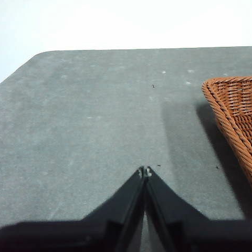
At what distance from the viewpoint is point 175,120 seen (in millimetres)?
393

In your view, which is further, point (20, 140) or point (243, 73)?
point (243, 73)

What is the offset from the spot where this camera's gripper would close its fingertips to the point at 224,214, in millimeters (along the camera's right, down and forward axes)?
(90, 61, 115)

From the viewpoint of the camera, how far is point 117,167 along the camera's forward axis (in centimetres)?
30.8

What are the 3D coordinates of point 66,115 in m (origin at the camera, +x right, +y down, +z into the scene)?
(-0.103, -0.018, 0.425)

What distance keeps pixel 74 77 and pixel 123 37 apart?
245 mm

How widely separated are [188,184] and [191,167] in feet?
0.100

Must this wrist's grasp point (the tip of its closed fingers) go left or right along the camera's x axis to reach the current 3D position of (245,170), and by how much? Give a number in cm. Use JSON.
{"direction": "right", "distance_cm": 11.6}

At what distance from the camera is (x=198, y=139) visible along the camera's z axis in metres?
0.345

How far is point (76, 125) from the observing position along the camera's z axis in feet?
1.301

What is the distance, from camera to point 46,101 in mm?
474

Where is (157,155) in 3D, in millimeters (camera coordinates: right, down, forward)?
(42, 40, 321)

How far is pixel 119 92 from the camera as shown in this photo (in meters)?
0.492

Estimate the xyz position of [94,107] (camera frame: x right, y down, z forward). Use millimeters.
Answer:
(-58, -34, 446)

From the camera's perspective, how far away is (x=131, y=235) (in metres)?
0.091

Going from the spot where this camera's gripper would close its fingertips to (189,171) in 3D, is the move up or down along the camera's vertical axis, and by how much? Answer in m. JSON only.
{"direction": "down", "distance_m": 0.028}

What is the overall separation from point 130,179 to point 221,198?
18.4cm

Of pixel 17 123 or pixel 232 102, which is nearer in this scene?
pixel 232 102

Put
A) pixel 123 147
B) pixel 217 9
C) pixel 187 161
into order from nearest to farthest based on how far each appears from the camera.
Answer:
pixel 187 161 → pixel 123 147 → pixel 217 9

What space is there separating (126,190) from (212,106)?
23.6 centimetres

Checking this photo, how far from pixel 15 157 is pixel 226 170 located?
27.8 centimetres

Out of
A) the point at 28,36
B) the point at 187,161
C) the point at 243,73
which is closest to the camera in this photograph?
the point at 187,161

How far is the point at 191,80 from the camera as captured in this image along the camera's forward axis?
52.2 centimetres

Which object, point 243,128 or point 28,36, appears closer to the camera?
point 243,128

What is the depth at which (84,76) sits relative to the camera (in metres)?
0.574

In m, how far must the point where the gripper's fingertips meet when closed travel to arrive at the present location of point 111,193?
0.160

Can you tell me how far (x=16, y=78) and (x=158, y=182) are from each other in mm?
563
